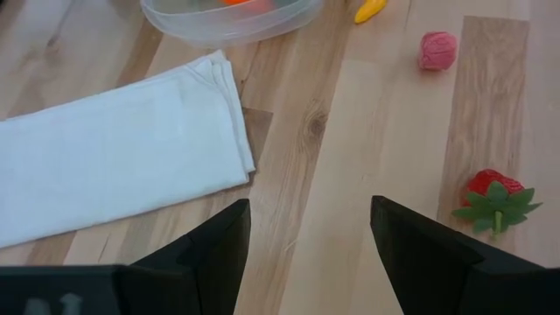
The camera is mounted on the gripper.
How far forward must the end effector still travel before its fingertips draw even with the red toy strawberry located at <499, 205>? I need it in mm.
52 mm
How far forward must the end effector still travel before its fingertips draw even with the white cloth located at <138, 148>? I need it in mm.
134 mm
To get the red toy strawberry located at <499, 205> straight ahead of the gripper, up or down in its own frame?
Down
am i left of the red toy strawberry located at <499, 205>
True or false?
True
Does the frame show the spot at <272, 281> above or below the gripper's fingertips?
Below
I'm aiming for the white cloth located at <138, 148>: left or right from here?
Left
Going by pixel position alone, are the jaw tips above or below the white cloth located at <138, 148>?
Below
